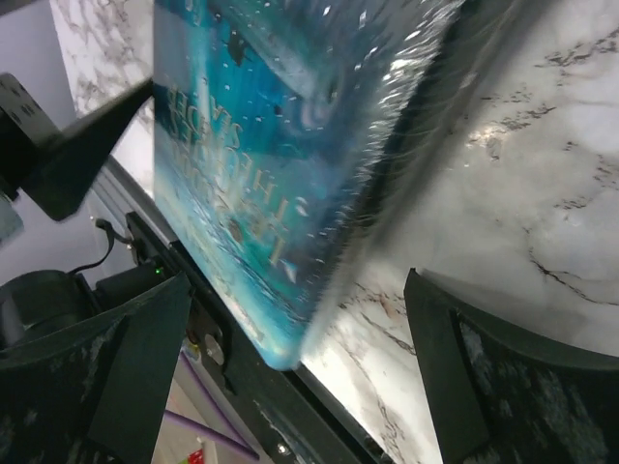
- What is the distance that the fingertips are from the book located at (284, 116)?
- 6.3 cm
